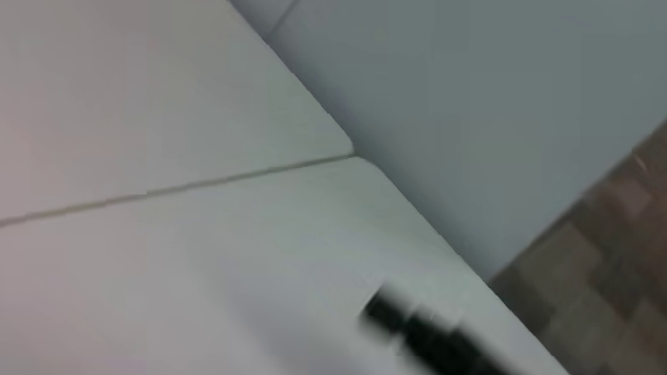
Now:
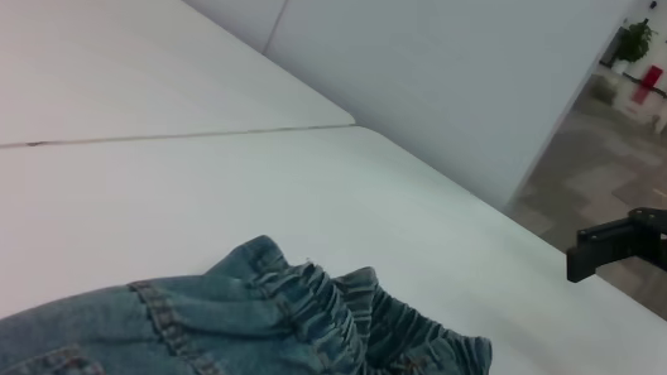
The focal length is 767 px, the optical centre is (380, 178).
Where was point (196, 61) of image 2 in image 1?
[190, 58]
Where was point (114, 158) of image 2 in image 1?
[63, 247]
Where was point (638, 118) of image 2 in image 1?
hidden
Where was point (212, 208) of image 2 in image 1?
[169, 326]
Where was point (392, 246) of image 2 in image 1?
[365, 364]
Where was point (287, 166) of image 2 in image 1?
[267, 235]
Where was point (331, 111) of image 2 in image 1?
[330, 133]
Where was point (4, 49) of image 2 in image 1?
out of view
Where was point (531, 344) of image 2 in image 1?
out of view
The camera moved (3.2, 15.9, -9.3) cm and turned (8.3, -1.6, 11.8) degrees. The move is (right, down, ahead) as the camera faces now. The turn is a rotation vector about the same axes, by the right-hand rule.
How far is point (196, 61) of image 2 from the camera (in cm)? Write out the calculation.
Same point in image 1: (190, 58)
Lens distortion: small
With the camera's turn undone = (190, 58) rotated by (-8.3, 1.6, -11.8) degrees = (205, 208)
Disparity in y = 208 − 61 = 147 px
Pixels from centre = 208 − 178 = 30 px
Depth = (focal length × move down − pixels from centre × move ahead) / disparity = (767 × 15.9 − 30 × (-9.3)) / 147 = (12195.3 − (-279)) / 147 = 12474.3 / 147 = 84.9 cm
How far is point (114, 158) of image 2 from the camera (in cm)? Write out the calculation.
Same point in image 1: (63, 247)
Lens distortion: small
With the camera's turn undone = (63, 247) rotated by (-8.3, 1.6, -11.8) degrees = (111, 422)
Disparity in y = 422 − 158 = 264 px
Pixels from centre = 422 − 178 = 244 px
Depth = (focal length × move down − pixels from centre × move ahead) / disparity = (767 × 15.9 − 244 × (-9.3)) / 264 = (12195.3 − (-2269.2)) / 264 = 14464.5 / 264 = 54.8 cm
